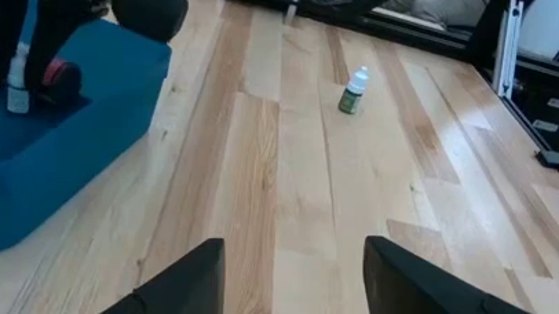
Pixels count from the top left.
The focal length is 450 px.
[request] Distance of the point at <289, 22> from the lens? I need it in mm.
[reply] 669 mm.
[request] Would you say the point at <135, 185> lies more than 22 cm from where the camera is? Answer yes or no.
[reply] Yes.
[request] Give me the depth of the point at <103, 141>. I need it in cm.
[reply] 28.0 cm.
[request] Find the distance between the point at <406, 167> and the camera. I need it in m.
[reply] 0.423 m.
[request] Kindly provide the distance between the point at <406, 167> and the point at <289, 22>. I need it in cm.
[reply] 33.8 cm.
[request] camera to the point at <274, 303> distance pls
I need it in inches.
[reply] 10.0 in.
